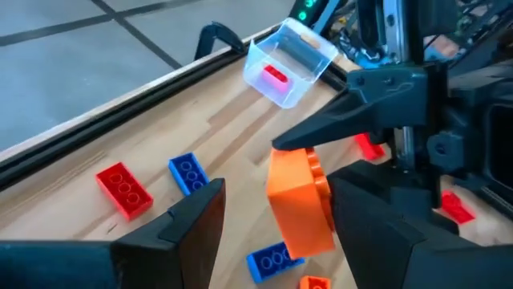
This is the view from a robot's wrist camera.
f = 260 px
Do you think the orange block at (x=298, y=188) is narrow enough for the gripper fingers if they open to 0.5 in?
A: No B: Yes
A
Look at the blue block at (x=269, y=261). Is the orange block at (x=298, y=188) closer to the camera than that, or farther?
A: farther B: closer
B
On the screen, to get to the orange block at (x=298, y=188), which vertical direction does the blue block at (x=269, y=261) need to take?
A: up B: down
A
